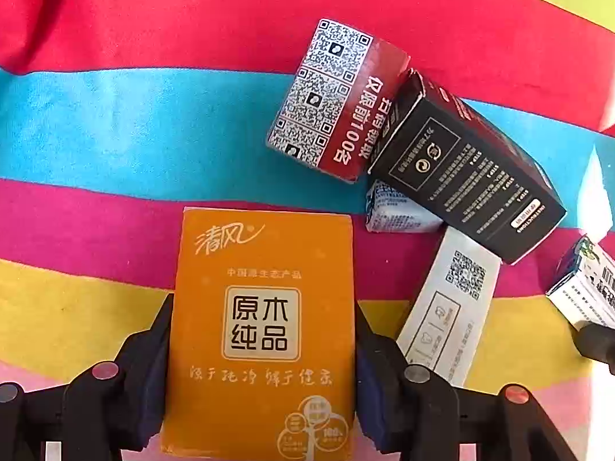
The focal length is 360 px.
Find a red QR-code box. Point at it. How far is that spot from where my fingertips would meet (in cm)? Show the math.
Where the fingertips would meet: at (260, 305), depth ~ 13.1 cm
Red QR-code box: at (337, 99), depth ~ 12.4 cm
Forward = object depth - fingertip depth = 12.4 - 13.1 = -0.7 cm
Right of the fingertips ~ 2.8 cm
Down from the fingertips ~ -7.7 cm
Distance = sqrt(forward**2 + right**2 + down**2) = sqrt((-0.7)**2 + 2.8**2 + (-7.7)**2) = 8.2 cm
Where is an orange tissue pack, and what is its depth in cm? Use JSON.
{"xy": [259, 333], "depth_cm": 9.0}
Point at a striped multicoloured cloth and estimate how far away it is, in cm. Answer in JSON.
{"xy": [92, 138], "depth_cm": 15.3}
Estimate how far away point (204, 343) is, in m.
0.09
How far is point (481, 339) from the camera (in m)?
0.11
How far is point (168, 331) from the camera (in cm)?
9.4
